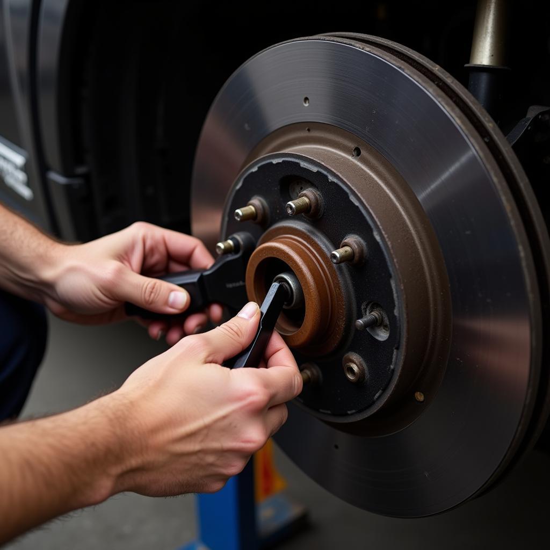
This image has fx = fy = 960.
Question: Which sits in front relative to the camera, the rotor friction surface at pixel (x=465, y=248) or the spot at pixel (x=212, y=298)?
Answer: The rotor friction surface at pixel (x=465, y=248).

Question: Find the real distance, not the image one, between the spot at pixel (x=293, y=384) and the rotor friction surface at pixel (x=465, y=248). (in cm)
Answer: ~15 cm.

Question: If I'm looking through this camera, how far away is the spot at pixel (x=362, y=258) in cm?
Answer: ~65 cm.

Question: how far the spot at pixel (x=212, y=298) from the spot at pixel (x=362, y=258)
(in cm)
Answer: ~18 cm.

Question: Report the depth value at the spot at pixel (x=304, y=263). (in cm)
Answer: ~67 cm.

